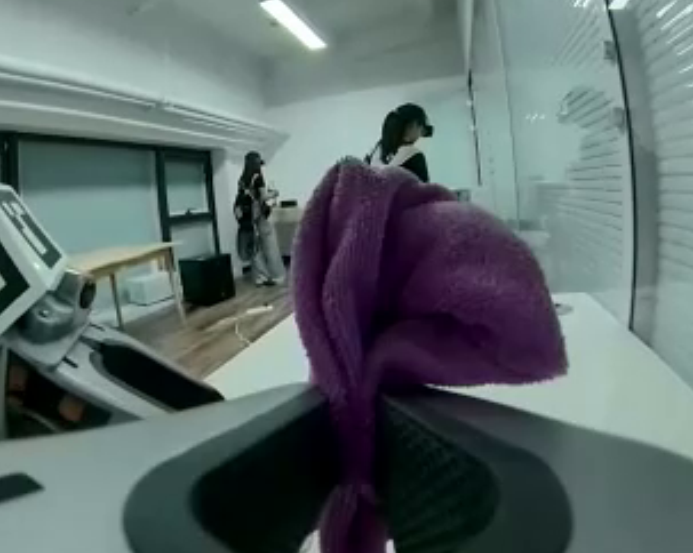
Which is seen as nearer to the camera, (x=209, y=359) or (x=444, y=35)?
(x=209, y=359)

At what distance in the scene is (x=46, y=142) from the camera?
230.0 centimetres

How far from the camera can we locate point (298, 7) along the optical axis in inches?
130.48

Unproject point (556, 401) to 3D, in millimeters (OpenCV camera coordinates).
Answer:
(224, 142, 341)

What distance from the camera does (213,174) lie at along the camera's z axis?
4.318m

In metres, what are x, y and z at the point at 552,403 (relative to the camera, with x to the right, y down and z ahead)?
(0.216, 0.143, 0.338)

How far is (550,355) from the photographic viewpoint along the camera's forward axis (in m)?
0.100

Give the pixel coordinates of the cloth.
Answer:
(419, 277)

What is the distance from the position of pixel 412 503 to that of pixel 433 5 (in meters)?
4.983

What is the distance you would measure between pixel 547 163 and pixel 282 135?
14.584 feet

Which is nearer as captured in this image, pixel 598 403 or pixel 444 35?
pixel 598 403

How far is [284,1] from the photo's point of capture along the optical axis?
8.164ft

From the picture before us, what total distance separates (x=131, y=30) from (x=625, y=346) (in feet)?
13.266

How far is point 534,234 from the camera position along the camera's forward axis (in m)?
1.187

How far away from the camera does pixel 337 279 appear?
102 mm

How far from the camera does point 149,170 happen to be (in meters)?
3.425

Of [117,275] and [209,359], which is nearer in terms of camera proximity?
[209,359]

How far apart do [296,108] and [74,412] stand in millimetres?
5129
